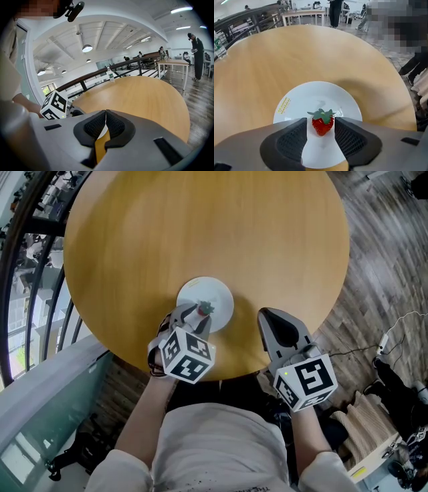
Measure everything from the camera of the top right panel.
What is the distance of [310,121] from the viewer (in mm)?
144

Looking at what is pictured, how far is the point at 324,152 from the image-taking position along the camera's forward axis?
0.113 m

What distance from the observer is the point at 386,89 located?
18.1cm

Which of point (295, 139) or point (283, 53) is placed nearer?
point (295, 139)

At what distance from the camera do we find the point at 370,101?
164mm

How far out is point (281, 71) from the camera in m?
0.209

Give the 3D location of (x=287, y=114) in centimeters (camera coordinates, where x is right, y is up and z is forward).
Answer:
(-6.4, -5.5, 14.4)

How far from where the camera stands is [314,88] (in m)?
0.169

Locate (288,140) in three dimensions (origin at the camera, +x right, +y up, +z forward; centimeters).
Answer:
(-3.0, -5.2, 6.5)

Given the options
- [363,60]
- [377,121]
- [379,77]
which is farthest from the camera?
[363,60]

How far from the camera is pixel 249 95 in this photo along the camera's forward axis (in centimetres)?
16.0

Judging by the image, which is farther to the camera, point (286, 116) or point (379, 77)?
point (379, 77)

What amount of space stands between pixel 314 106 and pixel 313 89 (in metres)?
0.035

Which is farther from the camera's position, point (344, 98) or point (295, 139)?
point (344, 98)

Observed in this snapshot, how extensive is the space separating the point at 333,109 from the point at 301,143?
3.37 inches

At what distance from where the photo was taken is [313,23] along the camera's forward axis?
299.1 centimetres

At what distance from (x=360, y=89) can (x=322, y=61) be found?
13.2 cm

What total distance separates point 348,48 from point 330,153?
1.077 ft

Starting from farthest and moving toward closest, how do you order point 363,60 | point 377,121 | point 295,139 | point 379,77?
1. point 363,60
2. point 379,77
3. point 377,121
4. point 295,139

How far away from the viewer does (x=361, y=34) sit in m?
2.705

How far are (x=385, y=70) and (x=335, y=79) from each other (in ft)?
0.606

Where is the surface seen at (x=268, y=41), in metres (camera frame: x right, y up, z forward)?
(-0.273, 0.221, 0.329)

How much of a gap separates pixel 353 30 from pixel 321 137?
13.515 ft
